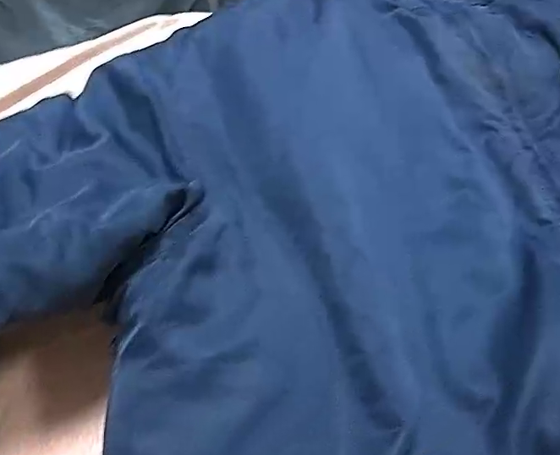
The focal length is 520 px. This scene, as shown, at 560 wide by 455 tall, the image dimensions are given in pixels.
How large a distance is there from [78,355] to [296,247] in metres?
0.135

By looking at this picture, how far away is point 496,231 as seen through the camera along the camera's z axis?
0.893 feet

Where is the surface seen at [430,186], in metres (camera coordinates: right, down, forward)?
(0.083, -0.025, 0.280)

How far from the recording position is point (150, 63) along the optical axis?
31.7 cm

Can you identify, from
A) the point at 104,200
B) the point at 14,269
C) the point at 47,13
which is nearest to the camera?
the point at 14,269

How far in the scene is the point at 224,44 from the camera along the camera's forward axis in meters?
0.318

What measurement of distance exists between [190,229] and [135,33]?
27.0 centimetres

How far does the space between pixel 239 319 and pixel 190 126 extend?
11.7cm

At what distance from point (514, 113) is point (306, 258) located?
0.629 ft

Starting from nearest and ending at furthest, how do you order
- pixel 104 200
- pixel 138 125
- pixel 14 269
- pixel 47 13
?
1. pixel 14 269
2. pixel 104 200
3. pixel 138 125
4. pixel 47 13

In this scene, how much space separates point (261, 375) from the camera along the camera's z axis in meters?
0.209

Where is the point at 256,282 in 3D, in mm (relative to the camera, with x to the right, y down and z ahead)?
(-10, 24, 228)

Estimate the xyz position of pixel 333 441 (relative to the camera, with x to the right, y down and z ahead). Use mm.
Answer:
(24, 87, 203)

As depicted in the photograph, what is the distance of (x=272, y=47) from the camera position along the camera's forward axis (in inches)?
12.47

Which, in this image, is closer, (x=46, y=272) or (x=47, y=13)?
(x=46, y=272)

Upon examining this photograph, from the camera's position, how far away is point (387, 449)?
206 mm

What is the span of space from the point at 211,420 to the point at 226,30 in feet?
0.807

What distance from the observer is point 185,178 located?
25.4cm

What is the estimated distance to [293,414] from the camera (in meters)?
0.205

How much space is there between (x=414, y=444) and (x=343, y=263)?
8.9 centimetres

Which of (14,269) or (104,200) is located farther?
(104,200)

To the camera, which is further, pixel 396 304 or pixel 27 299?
pixel 396 304

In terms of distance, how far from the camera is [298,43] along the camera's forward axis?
321 millimetres
